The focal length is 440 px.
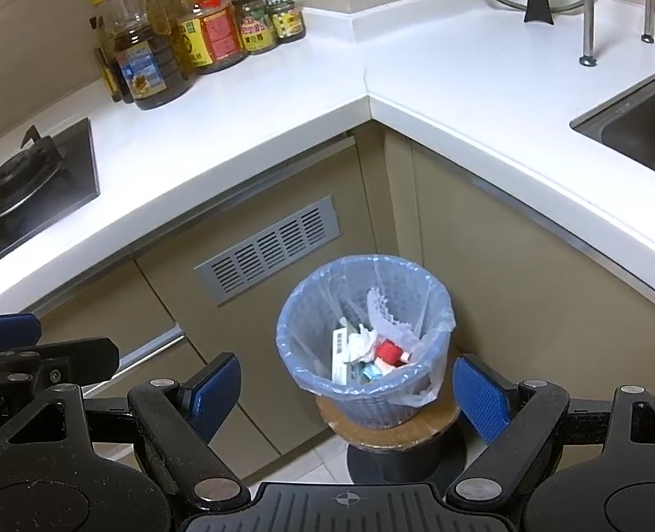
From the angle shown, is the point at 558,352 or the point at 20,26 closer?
the point at 558,352

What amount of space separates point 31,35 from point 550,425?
1065 millimetres

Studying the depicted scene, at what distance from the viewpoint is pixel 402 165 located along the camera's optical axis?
0.62 meters

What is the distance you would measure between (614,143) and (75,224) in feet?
2.24

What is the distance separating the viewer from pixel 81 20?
74.5 centimetres

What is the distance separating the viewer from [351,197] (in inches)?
26.30

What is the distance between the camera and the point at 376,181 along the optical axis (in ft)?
2.21

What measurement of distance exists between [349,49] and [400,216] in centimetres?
30.8

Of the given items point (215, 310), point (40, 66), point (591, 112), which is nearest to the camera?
point (591, 112)

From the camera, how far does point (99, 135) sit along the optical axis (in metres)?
0.70

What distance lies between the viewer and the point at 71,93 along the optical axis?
82.7 cm

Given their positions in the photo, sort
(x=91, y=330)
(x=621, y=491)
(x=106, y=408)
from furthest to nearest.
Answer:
(x=91, y=330) → (x=106, y=408) → (x=621, y=491)

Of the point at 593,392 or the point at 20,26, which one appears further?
the point at 20,26

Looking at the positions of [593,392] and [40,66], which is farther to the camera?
[40,66]

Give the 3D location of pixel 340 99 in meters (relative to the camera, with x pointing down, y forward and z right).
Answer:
(-0.222, 0.565, 0.016)

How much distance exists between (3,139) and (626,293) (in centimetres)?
115.1

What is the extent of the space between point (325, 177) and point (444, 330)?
0.27 metres

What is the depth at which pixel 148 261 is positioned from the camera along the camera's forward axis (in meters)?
0.55

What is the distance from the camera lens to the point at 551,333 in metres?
0.49

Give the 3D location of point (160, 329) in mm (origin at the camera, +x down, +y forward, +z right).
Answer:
(93, 612, -244)

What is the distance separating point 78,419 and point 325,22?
2.784 feet

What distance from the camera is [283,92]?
62.9 cm

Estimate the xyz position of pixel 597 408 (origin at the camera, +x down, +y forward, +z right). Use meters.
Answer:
(0.031, 0.079, 0.058)
